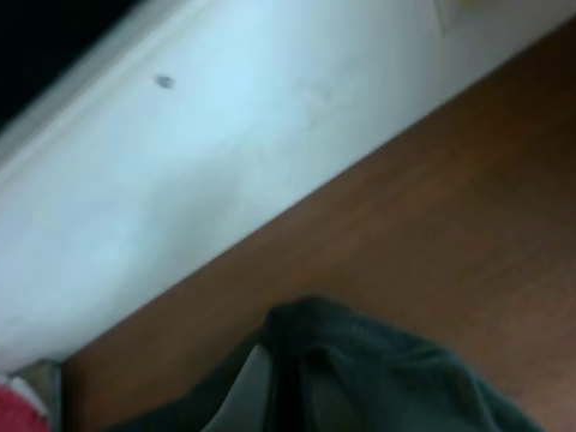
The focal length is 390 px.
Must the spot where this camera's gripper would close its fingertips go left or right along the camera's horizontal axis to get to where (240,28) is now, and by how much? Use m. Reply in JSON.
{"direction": "left", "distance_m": 0.055}

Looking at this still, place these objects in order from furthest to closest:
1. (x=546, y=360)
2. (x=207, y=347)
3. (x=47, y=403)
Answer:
(x=47, y=403), (x=207, y=347), (x=546, y=360)

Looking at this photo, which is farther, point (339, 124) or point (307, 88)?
point (339, 124)

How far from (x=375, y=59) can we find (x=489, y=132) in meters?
0.211

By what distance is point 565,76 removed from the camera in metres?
0.567

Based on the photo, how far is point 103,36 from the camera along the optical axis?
1.548 ft

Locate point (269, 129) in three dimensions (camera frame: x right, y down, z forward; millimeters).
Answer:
(-27, -129, 577)

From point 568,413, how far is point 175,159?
0.568 meters

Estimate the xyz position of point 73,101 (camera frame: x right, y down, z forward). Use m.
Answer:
(-0.254, -0.136, 0.458)

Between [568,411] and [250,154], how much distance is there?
50.6 cm

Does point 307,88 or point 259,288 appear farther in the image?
point 259,288

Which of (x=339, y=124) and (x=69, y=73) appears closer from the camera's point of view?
(x=69, y=73)

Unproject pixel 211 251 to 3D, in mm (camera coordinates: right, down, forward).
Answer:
(-146, 68, 750)

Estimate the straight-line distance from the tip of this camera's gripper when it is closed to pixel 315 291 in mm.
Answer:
536

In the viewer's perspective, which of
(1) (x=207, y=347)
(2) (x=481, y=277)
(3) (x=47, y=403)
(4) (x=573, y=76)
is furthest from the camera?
(3) (x=47, y=403)

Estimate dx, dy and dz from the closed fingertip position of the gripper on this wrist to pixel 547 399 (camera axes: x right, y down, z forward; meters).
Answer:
(0.287, 0.168, 0.331)

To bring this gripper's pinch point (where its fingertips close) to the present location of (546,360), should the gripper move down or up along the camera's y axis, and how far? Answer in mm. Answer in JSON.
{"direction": "down", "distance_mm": 131}

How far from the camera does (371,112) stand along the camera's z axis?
61.9cm

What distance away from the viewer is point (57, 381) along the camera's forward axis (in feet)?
2.663

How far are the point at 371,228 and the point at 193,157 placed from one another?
29.4cm

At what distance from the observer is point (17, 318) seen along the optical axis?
0.705 meters

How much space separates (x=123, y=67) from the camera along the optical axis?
0.445m

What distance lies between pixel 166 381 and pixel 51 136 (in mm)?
453

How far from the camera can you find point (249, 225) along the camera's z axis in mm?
729

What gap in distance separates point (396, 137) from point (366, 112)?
87 millimetres

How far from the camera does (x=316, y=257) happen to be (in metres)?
0.647

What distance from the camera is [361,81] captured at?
0.566 m
